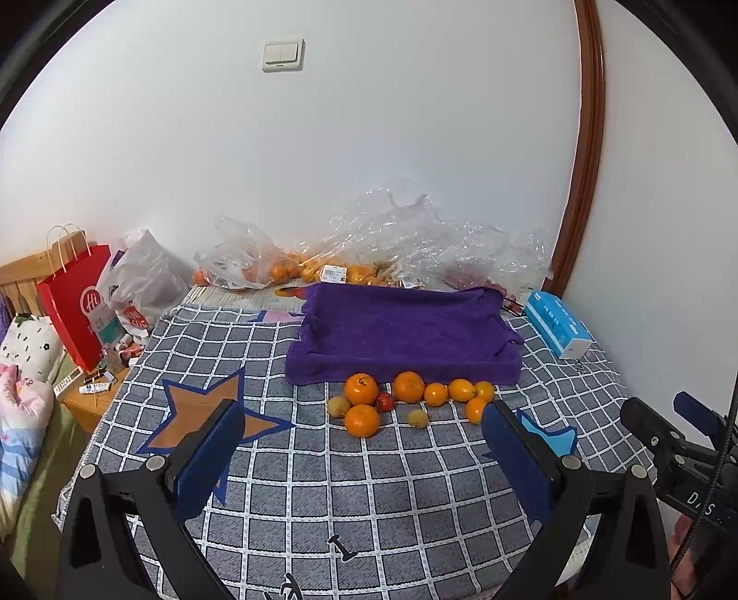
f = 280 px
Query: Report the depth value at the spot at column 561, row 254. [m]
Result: 0.669
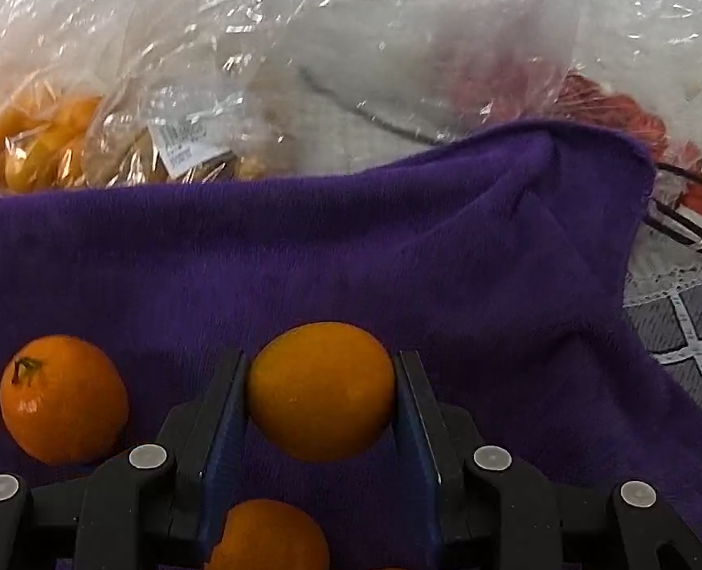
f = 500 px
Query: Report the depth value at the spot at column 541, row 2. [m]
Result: 0.147
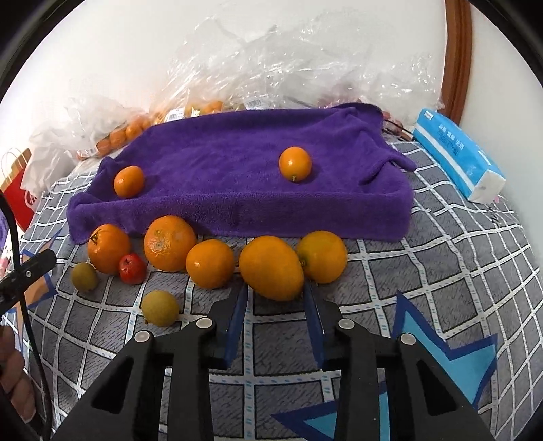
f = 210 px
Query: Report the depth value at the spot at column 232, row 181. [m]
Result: 0.206
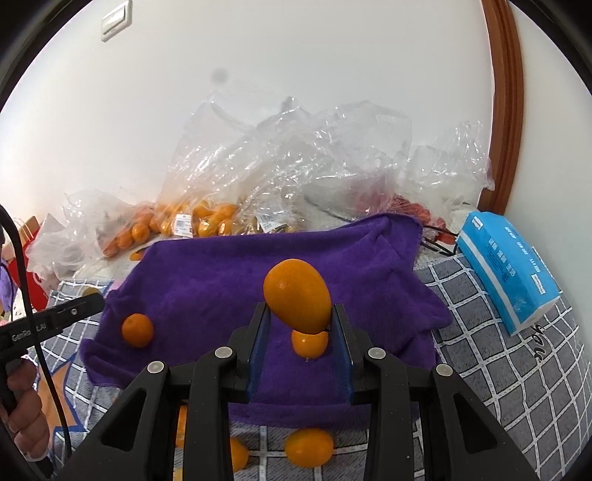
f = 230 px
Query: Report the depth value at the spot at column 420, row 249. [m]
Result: 0.281
